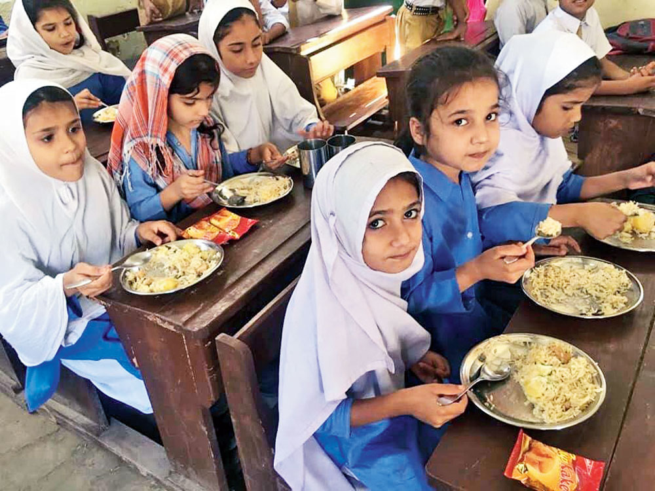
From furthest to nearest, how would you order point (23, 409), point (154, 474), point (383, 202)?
point (23, 409) → point (154, 474) → point (383, 202)

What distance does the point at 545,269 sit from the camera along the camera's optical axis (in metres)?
1.44

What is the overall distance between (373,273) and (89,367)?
3.91 ft

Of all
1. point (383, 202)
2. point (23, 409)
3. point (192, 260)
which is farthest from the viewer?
point (23, 409)

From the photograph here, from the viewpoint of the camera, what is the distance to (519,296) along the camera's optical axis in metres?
1.77

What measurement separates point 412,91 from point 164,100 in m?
0.90

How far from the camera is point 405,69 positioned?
3139mm

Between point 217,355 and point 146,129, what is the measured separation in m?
1.03

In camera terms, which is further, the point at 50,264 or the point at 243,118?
the point at 243,118

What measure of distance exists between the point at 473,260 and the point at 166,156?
3.94ft

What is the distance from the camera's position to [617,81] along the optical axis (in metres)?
2.77

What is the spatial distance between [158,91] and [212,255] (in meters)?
0.70

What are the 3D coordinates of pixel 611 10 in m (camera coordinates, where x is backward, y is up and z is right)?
(-4.57, 1.93, 2.33)

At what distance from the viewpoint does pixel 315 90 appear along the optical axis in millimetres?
3453

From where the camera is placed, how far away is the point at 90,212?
192 cm

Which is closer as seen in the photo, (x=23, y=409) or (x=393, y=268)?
(x=393, y=268)

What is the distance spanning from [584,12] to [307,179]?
2.04m

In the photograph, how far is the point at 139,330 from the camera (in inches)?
59.6

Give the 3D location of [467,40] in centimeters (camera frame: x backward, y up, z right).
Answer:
(-387, 143, 98)

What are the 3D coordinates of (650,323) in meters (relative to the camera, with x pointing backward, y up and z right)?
(-1.21, -0.17, 0.71)

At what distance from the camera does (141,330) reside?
1.51m

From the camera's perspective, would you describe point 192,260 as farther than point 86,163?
No

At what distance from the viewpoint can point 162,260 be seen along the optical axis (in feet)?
5.26
